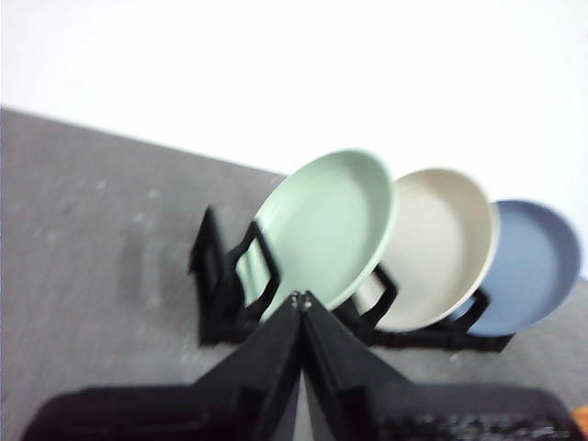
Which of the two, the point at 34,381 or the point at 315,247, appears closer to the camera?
the point at 34,381

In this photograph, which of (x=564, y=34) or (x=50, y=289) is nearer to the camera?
(x=50, y=289)

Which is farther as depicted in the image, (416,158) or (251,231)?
(416,158)

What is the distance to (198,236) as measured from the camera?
45.6cm

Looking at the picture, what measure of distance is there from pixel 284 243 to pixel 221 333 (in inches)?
5.19

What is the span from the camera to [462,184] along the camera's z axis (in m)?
0.475

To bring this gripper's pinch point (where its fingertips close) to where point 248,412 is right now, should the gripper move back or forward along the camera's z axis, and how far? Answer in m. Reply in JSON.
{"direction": "back", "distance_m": 0.070}

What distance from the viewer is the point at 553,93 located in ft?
2.978

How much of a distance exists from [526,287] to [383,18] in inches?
19.84

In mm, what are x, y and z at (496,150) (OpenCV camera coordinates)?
(446, -162, 956)

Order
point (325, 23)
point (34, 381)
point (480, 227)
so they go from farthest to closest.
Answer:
1. point (325, 23)
2. point (480, 227)
3. point (34, 381)

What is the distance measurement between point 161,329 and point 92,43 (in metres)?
0.485

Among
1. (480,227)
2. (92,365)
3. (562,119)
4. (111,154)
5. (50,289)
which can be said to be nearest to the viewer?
(92,365)

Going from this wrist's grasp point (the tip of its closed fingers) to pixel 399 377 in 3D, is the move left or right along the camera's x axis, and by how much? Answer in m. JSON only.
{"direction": "right", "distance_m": 0.019}

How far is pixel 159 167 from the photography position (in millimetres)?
658

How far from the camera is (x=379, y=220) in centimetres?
39.4

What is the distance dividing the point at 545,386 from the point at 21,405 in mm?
548

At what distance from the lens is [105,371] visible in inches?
12.51

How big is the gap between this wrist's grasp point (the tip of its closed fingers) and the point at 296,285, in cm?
29.9

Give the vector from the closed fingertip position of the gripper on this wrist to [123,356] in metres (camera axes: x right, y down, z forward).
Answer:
(-0.142, 0.082, 0.202)

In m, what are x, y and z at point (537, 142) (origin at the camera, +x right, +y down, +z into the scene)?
(0.549, -0.182, 0.975)

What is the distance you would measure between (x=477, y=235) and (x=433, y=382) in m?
0.164

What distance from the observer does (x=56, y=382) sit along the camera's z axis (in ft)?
0.972

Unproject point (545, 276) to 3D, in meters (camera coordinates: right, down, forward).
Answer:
(0.299, 0.067, 0.514)

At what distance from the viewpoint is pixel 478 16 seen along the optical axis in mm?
770

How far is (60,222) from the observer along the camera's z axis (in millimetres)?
452

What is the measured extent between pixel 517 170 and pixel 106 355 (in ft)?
3.217
